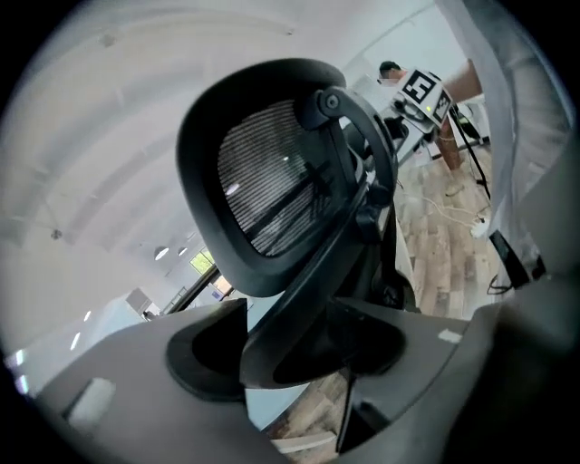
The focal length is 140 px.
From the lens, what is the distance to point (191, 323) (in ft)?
0.175

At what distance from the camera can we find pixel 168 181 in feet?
8.658

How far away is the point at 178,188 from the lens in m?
3.008
